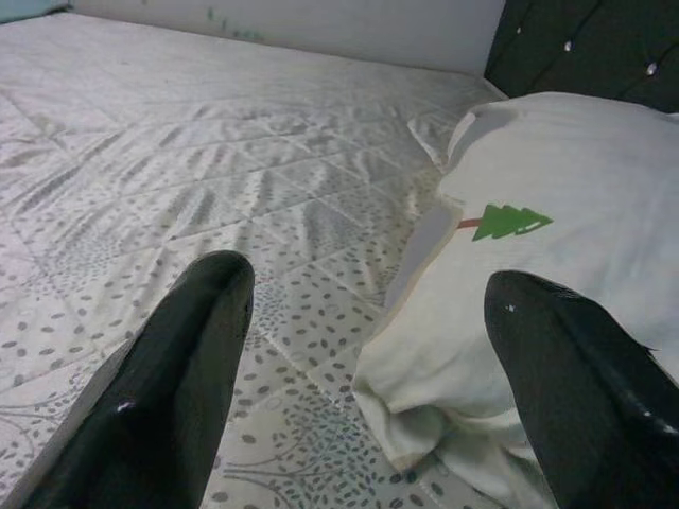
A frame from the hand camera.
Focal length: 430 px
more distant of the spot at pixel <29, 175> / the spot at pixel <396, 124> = the spot at pixel <396, 124>
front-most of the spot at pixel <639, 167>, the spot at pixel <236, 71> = the spot at pixel <639, 167>
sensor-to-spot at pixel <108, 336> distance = 317 millimetres
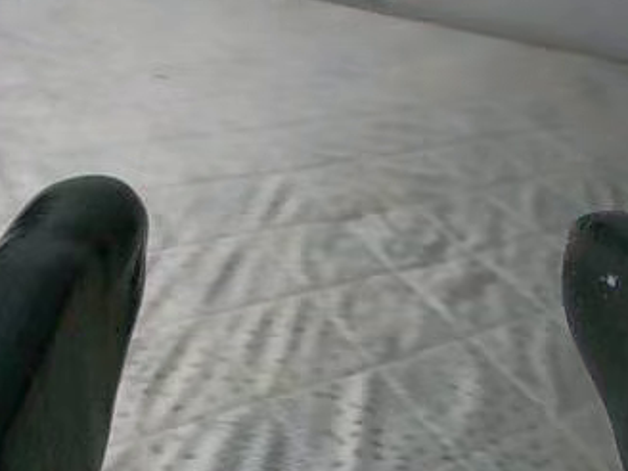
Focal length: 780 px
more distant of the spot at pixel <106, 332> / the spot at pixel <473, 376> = the spot at pixel <473, 376>
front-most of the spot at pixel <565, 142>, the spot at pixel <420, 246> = the spot at pixel <420, 246>
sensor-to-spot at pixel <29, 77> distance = 958 millimetres
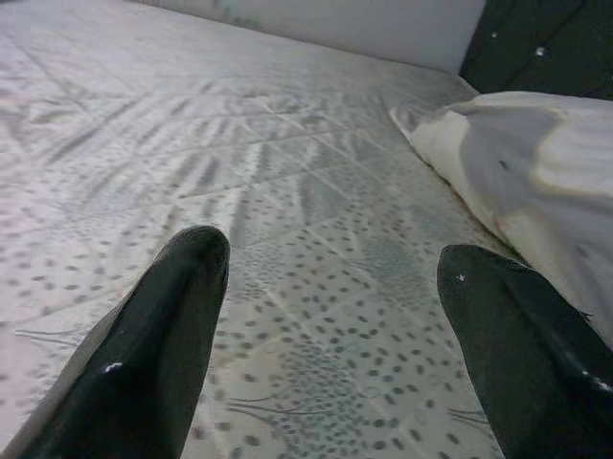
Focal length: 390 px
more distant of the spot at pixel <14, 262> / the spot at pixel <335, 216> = the spot at pixel <335, 216>
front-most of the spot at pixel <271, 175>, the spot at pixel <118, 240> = the spot at pixel <118, 240>
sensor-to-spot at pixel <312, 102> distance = 804 millimetres
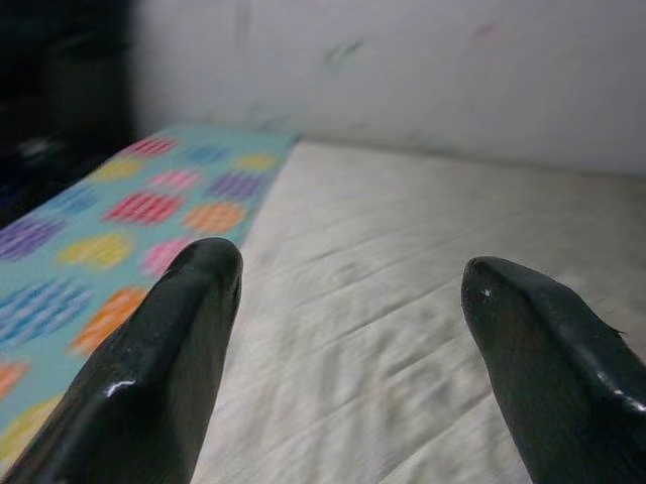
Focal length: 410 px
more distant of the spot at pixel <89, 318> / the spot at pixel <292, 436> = the spot at pixel <89, 318>
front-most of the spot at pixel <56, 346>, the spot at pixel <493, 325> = the spot at pixel <493, 325>
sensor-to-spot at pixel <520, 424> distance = 78 millimetres
